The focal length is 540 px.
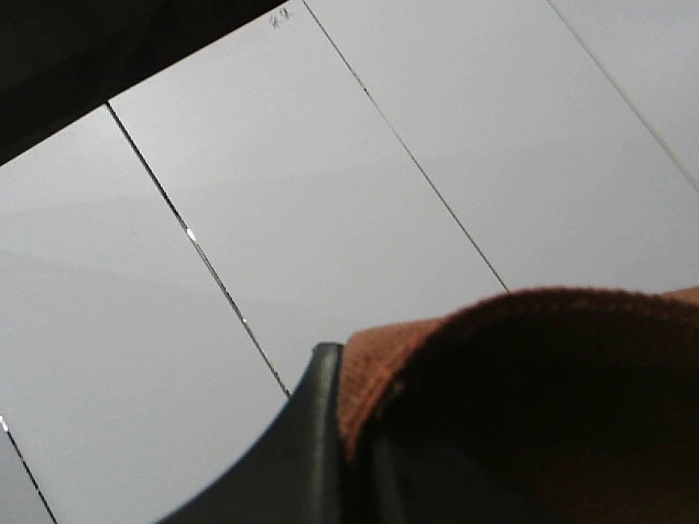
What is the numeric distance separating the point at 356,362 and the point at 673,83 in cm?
114.8

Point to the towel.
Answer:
(526,361)

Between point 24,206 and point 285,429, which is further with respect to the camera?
point 24,206

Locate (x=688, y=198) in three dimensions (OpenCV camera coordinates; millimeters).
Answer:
(616, -116, 997)

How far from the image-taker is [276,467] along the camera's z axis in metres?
0.07

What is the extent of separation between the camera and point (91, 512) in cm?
82.8

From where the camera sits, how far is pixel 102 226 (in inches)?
34.65

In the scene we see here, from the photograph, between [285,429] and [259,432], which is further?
[259,432]

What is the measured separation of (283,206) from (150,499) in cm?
49.4

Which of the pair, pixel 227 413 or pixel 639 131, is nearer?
pixel 227 413

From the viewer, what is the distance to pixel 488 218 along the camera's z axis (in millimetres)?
955

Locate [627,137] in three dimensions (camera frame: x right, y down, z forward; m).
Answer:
(0.510, -0.229, 0.998)

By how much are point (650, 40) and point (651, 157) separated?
0.23m

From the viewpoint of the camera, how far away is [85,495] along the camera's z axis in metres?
0.83

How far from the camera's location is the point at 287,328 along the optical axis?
2.944 ft

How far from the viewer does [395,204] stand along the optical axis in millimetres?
940

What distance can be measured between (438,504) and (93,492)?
919 mm

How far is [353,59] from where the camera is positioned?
3.144 ft
